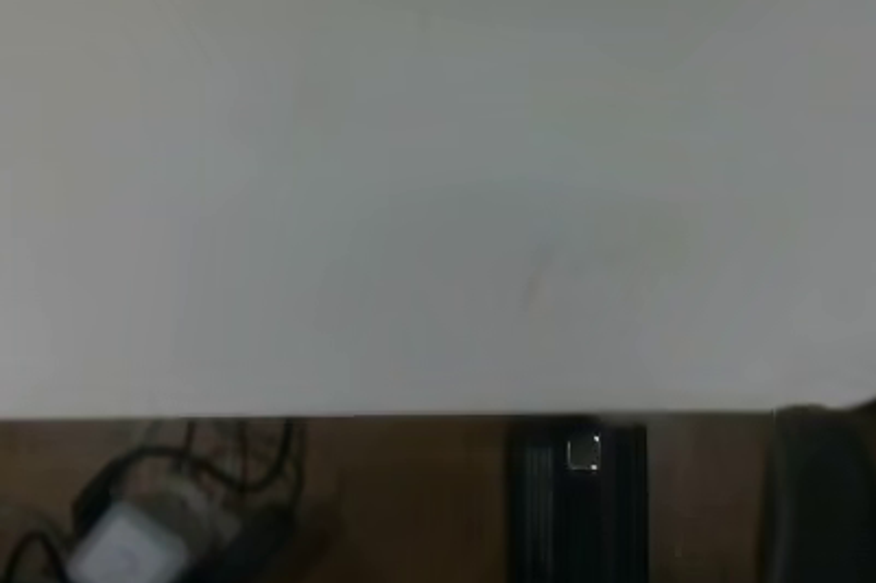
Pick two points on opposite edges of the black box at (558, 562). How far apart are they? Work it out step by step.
Actual span ≈ 12.2 cm
Edges: (507, 562), (647, 562)
Span in pixels = 647 − 507 = 140 px
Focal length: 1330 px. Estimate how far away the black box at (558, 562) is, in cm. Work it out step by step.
Depth = focal length × actual span / span in pixels = 1330 × 12.2 / 140 = 115.9 cm
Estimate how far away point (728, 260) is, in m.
0.394
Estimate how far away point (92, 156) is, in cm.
40.0
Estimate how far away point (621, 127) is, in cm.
40.0
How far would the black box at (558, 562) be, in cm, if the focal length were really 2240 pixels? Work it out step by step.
Depth = focal length × actual span / span in pixels = 2240 × 12.2 / 140 = 195.2 cm
